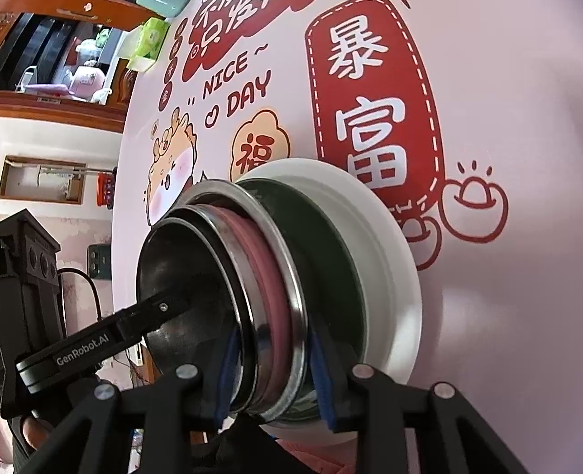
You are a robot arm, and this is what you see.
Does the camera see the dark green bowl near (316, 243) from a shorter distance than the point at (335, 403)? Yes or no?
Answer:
no
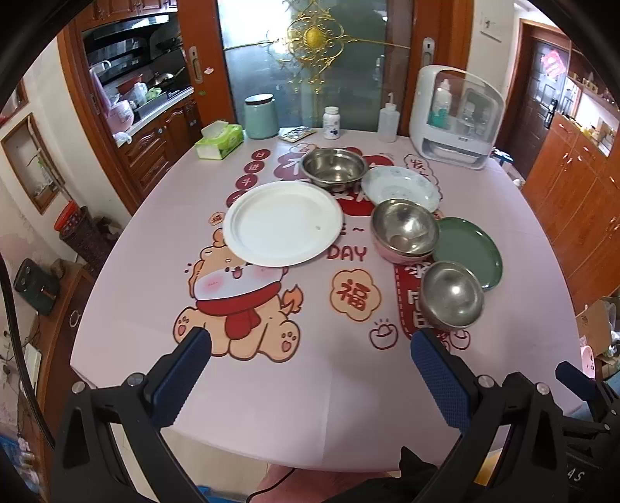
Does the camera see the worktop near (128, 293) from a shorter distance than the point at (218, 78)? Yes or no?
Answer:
yes
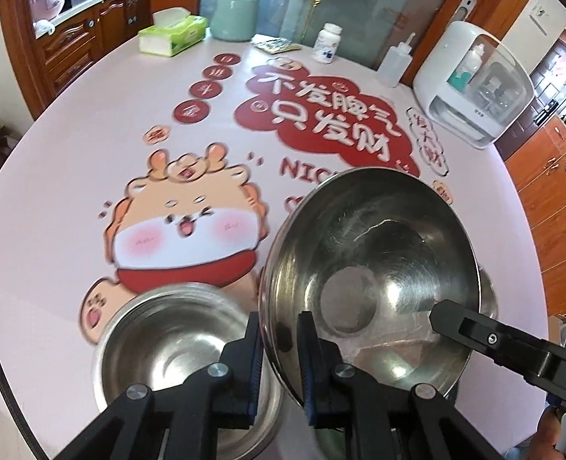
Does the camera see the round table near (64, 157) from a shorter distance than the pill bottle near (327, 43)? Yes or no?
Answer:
yes
